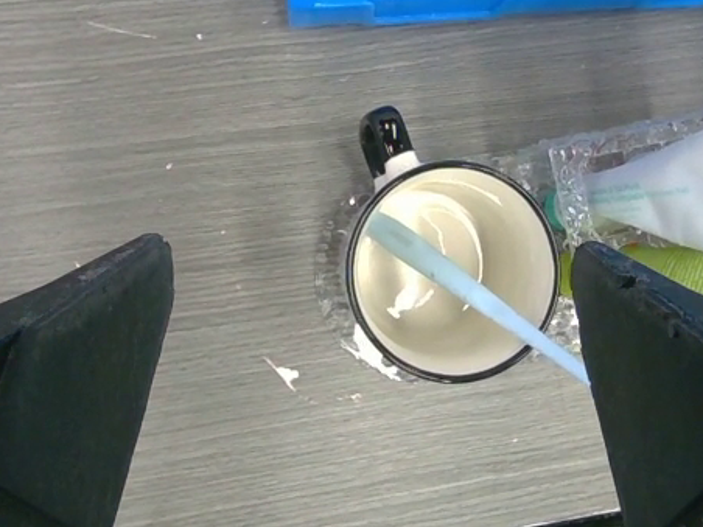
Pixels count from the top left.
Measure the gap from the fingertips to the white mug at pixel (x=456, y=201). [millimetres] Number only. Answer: 134
